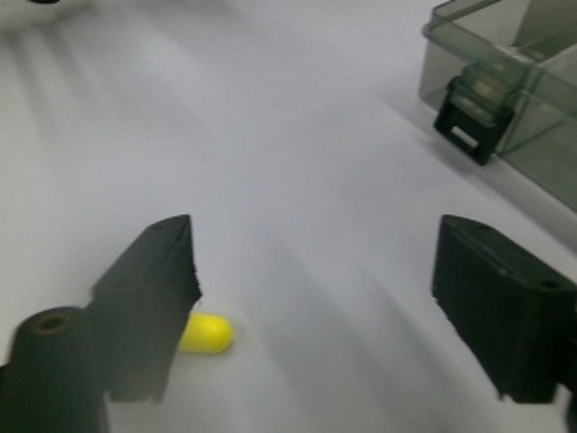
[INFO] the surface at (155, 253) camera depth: 8.0cm
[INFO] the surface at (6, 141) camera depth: 19.5cm
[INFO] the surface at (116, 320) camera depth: 6.7cm
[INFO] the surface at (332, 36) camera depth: 22.4cm
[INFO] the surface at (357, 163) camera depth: 16.5cm
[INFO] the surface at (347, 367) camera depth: 11.7cm
